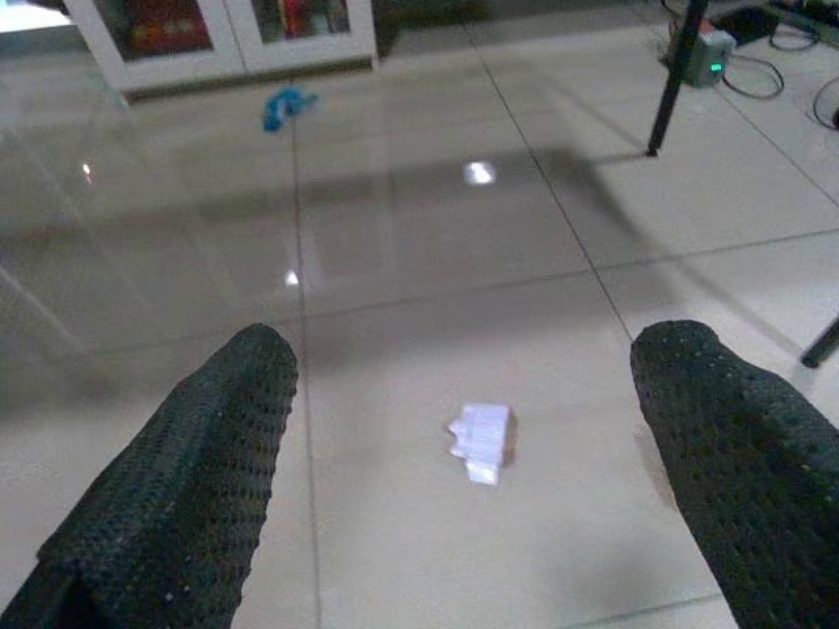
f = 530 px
Tell me if the paper would slide into a 10 cm opening without touching the sides. (Y/N)
Y
What's the camera depth reading for the blue scrap? Round it.
approximately 132 cm
Could you estimate how far the paper is from the camera? Round it.
approximately 76 cm
